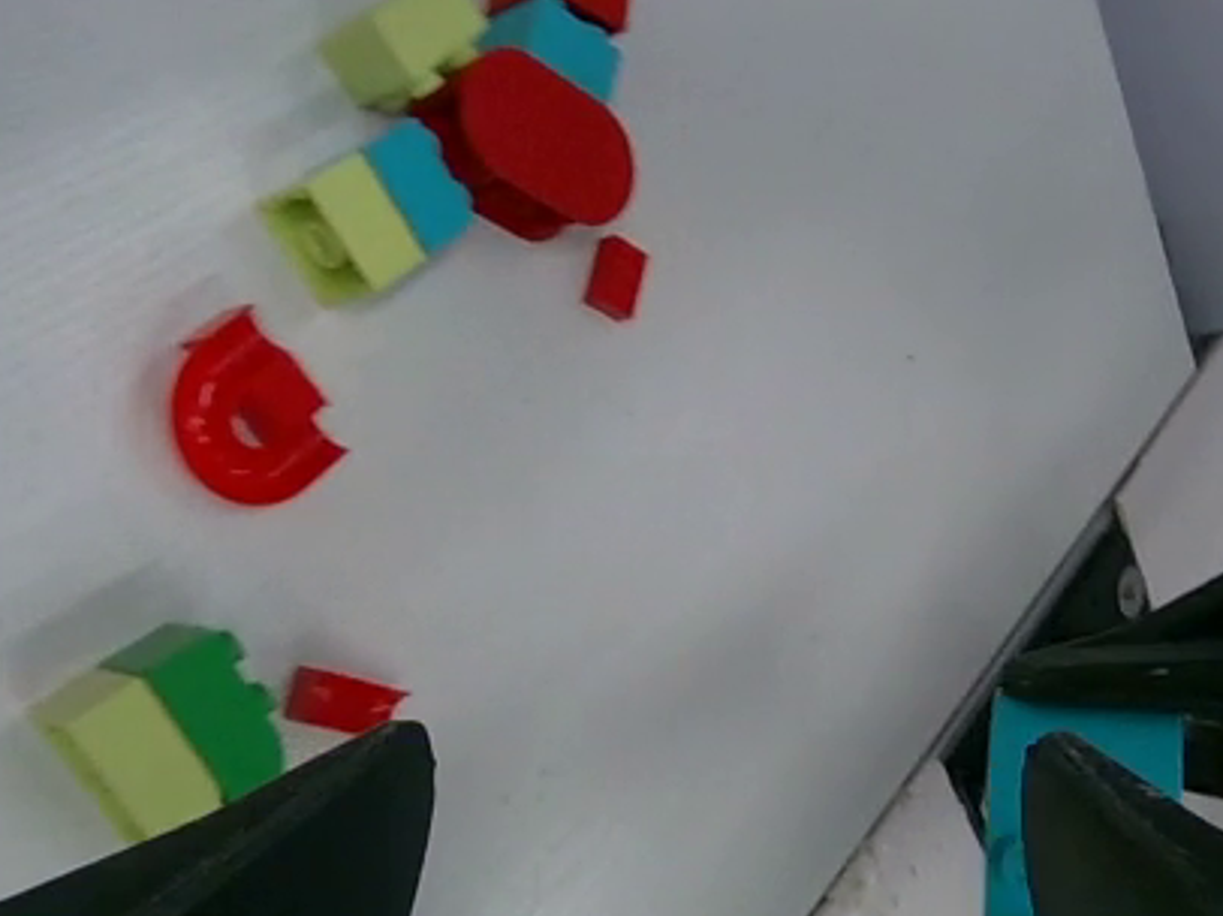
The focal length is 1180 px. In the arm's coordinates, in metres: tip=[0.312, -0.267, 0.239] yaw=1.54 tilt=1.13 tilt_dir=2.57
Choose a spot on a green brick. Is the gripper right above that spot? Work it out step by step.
Green brick: pixel (341, 230)
Spot straight below the gripper: (162, 687)
Offset right in the image ≈ 0.040 m
Offset up in the image ≈ 0.116 m
Image right, in the arm's axes = (cos(yaw), sin(yaw)) = (cos(1.54), sin(1.54)) = (0.031, 1.000)
Image up, in the arm's axes = (-sin(yaw), cos(yaw)) = (-1.000, 0.031)
Move = offset right × image right + offset up × image up = 0.040 × (0.031, 1.000) + 0.116 × (-1.000, 0.031) = (-0.115, 0.044) m
Target = tip + move = (0.312, -0.267) + (-0.115, 0.044) = (0.197, -0.223) m
Distance to move = √((-0.115)² + 0.044²) = 0.123 m
Lined up (within 0.02 m)? 0.123 ≥ 0.02, so no
